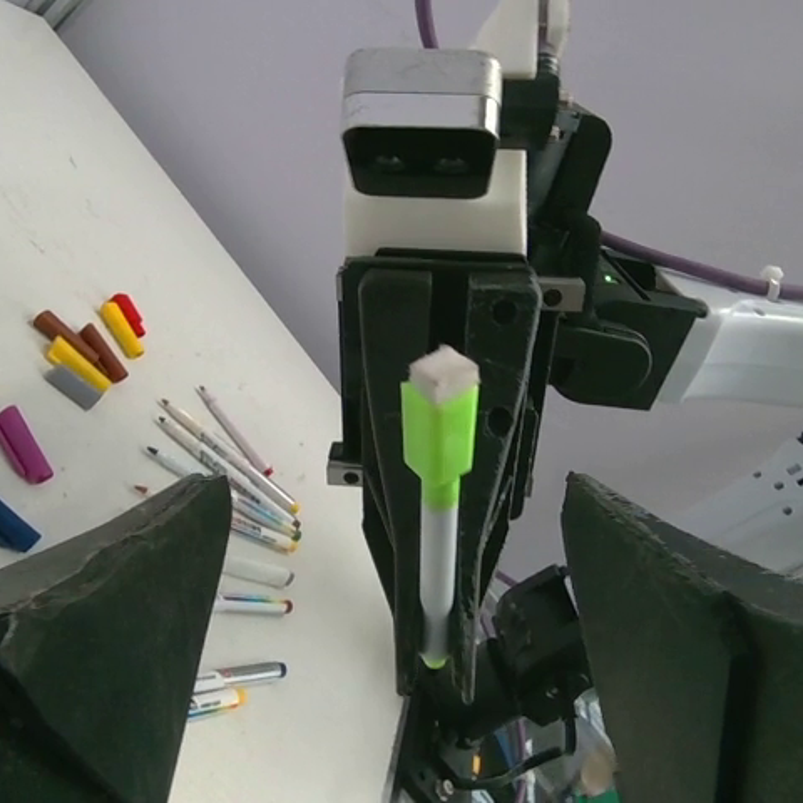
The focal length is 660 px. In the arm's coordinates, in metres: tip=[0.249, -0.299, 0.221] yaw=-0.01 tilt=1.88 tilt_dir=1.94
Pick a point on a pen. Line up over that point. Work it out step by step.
Pen: pixel (214, 409)
Going straight down, the gripper lands: left of the image
Offset right in the image: about -0.002 m
Offset up in the image: about 0.329 m
Image right, in the arm's axes = (cos(yaw), sin(yaw)) = (cos(-0.01), sin(-0.01)) = (1.000, -0.010)
Image up, in the arm's axes = (-sin(yaw), cos(yaw)) = (0.010, 1.000)
Move = offset right * image right + offset up * image up = -0.002 * (1.000, -0.010) + 0.329 * (0.010, 1.000) = (0.001, 0.329) m
Goal = tip + move = (0.249, -0.299) + (0.001, 0.329) = (0.250, 0.030) m
Distance to move = sqrt(0.001^2 + 0.329^2) = 0.329 m
Already lined up (within 0.02 m)? 0.329 >= 0.02, so no
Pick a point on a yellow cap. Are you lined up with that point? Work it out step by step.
Yellow cap: pixel (114, 318)
Going straight down, the gripper lands: left of the image
Offset right in the image: about -0.097 m, ignoring height (the point only appears right of the landing spot because of the viewpoint)
Offset up in the image: about 0.308 m
Image right, in the arm's axes = (cos(yaw), sin(yaw)) = (cos(-0.01), sin(-0.01)) = (1.000, -0.010)
Image up, in the arm's axes = (-sin(yaw), cos(yaw)) = (0.010, 1.000)
Move = offset right * image right + offset up * image up = -0.097 * (1.000, -0.010) + 0.308 * (0.010, 1.000) = (-0.094, 0.309) m
Goal = tip + move = (0.249, -0.299) + (-0.094, 0.309) = (0.155, 0.010) m
Distance to move = sqrt((-0.094)^2 + 0.309^2) = 0.323 m
Lined up (within 0.02 m)? 0.323 >= 0.02, so no
